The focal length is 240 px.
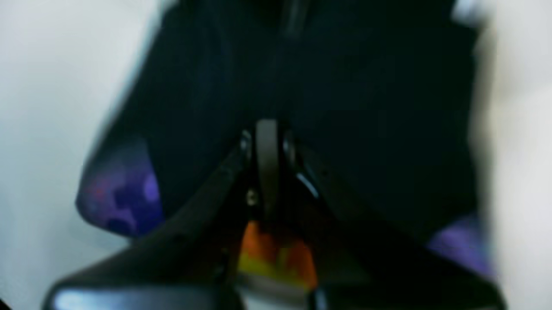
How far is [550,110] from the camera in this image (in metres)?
0.155

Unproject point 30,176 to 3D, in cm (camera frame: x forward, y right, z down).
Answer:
(20.3, -21.5, 1.9)

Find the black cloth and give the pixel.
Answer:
(366, 86)

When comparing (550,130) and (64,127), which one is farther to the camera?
(64,127)

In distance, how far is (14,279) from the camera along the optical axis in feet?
0.574

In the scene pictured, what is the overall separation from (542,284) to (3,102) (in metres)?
0.458

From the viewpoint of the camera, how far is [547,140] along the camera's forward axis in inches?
5.90

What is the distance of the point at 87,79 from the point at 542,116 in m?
0.375

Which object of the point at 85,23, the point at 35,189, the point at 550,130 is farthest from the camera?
the point at 85,23

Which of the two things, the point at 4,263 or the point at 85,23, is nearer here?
the point at 4,263

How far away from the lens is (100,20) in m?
0.256

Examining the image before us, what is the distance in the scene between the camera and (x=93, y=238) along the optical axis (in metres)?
0.175

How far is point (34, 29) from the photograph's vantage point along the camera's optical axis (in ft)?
0.879

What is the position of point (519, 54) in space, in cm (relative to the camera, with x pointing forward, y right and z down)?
(17.5, 18.3, -7.6)

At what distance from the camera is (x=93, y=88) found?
22.5 cm

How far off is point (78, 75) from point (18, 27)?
5.48 inches

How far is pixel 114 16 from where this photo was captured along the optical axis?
255 millimetres

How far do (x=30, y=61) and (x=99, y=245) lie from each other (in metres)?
0.229
